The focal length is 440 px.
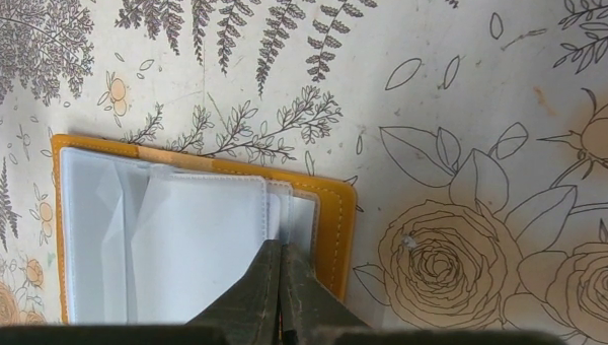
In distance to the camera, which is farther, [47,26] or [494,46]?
[47,26]

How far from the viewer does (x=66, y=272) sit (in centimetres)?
21.8

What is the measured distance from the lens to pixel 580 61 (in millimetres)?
108

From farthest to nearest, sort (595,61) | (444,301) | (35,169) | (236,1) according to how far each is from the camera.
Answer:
(35,169) > (236,1) > (444,301) > (595,61)

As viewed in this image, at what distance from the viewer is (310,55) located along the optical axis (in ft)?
0.470

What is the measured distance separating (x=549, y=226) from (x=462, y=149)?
29 mm

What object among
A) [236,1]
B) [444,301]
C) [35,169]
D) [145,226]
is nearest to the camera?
[444,301]

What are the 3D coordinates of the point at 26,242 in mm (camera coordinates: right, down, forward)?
(-165, 41, 250)

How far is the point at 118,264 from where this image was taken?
0.201 metres

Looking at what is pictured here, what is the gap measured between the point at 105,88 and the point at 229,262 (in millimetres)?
100

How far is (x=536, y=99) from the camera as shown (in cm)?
11.3

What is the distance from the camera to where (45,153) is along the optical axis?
229 millimetres

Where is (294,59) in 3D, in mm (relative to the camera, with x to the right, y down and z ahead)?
(-3, -37, 147)

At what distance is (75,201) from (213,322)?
16.2cm

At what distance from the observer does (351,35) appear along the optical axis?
136 millimetres

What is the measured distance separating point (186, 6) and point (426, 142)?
0.342 feet

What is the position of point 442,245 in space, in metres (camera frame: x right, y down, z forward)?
(0.040, 0.021, 0.128)

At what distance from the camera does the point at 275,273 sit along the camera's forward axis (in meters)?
0.109

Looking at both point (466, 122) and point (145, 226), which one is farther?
point (145, 226)

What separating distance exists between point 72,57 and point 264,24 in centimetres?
11.3

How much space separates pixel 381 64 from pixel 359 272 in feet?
0.214

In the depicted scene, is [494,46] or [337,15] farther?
[337,15]

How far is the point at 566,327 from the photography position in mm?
114
